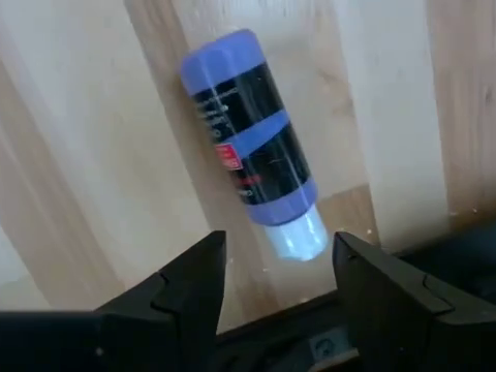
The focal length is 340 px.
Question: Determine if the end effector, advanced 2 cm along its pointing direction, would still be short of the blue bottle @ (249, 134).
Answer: yes

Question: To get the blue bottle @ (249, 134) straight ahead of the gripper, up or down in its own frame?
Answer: up

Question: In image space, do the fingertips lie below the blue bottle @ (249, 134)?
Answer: yes

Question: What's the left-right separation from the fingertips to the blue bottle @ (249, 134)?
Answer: 0.4 in left

